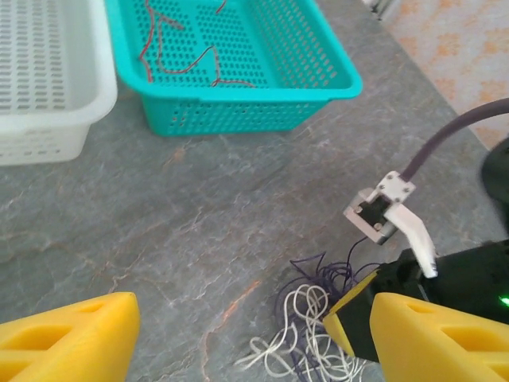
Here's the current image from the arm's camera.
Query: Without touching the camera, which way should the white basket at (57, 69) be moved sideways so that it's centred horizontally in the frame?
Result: Right
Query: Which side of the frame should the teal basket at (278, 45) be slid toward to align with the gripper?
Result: Left
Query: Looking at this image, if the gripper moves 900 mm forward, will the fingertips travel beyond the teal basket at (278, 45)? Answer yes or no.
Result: Yes
